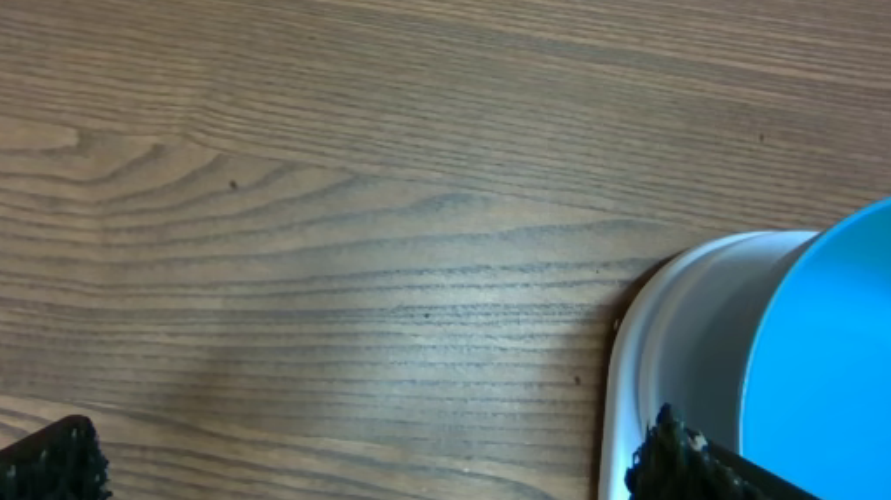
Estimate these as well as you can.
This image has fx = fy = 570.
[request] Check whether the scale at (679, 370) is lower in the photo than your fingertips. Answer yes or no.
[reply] No.
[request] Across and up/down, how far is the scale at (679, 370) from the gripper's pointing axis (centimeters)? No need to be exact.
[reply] Shift 10 cm right and 5 cm down.
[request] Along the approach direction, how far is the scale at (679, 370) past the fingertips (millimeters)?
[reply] I'd say 87 mm.
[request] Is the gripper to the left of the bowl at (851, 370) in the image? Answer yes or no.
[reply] yes
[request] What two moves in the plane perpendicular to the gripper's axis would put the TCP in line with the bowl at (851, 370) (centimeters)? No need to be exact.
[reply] Move 18 cm right and 6 cm down.
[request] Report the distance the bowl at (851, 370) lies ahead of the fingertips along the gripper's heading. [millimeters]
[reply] 102 mm forward.
